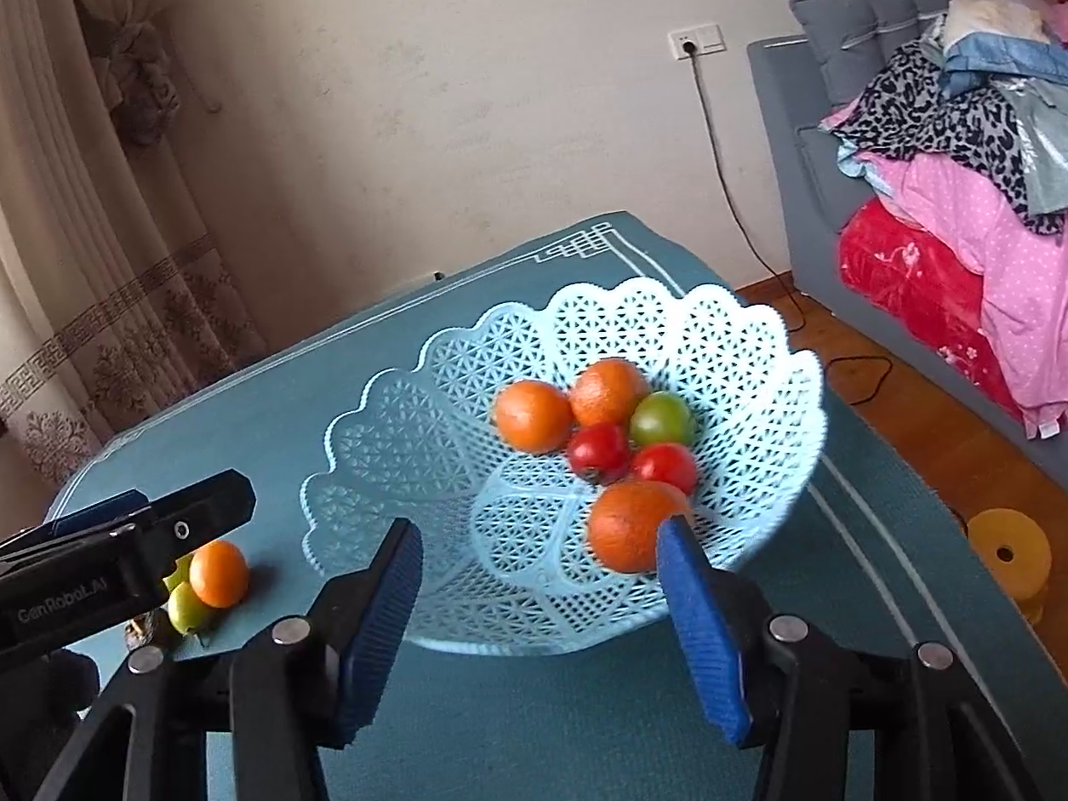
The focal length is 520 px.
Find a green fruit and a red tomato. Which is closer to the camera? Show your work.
Green fruit: at (660, 417), depth ≈ 22.8 cm
Red tomato: at (670, 463), depth ≈ 20.4 cm
Depths: 20.4 < 22.8
Answer: red tomato
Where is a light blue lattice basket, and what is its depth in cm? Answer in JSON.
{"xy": [513, 578], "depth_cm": 21.0}
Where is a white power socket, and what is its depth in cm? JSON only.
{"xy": [707, 41], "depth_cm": 126.6}
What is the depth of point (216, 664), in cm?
6.7
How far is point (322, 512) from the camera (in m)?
0.201
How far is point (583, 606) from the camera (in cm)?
18.4
